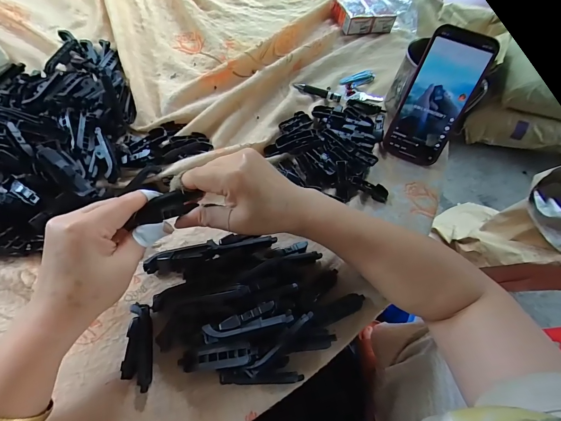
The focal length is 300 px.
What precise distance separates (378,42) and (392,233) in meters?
0.458

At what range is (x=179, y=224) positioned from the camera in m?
0.264

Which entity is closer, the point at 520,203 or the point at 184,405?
the point at 184,405

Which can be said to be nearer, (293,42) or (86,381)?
(86,381)

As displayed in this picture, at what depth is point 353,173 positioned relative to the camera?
0.389 metres

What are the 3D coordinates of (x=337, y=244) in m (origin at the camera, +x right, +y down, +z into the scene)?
(0.055, 0.033, 0.288)

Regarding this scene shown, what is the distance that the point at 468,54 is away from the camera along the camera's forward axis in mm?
364

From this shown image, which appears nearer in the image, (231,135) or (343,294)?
(343,294)

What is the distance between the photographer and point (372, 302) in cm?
31.8

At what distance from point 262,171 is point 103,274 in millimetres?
145

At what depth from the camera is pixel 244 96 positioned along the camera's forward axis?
1.441 feet

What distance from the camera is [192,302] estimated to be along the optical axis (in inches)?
10.12

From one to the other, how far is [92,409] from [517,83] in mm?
2011

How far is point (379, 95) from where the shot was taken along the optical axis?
1.624ft

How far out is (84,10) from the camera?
552 millimetres

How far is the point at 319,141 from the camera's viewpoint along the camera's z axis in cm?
41.3

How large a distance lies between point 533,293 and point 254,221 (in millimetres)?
1605

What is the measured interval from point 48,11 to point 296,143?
0.550 metres

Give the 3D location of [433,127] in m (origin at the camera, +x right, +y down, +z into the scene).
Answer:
(0.205, -0.111, 0.402)

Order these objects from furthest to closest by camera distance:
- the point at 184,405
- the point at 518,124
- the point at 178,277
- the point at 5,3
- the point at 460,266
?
the point at 518,124, the point at 5,3, the point at 178,277, the point at 460,266, the point at 184,405

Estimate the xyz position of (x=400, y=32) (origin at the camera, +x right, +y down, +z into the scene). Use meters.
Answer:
(0.246, -0.365, 0.616)

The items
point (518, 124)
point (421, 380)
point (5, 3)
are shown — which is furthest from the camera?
point (518, 124)

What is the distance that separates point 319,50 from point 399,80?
170mm
